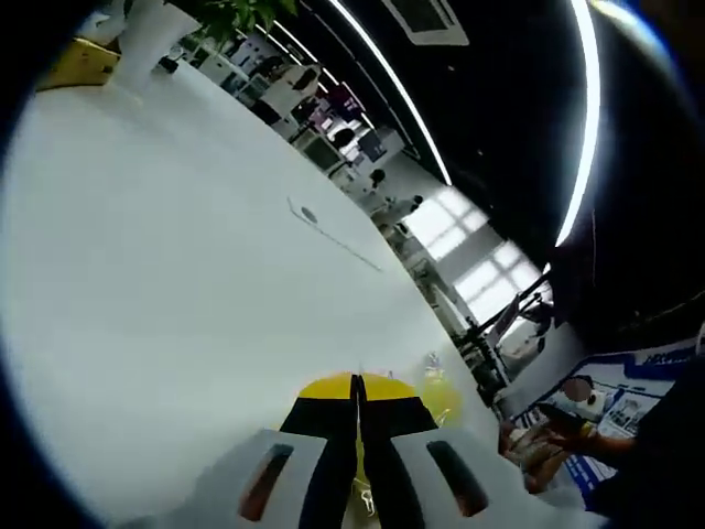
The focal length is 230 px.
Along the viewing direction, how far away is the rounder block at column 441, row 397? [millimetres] 233
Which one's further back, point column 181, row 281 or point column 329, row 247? point column 329, row 247
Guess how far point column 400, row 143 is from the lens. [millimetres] 5940
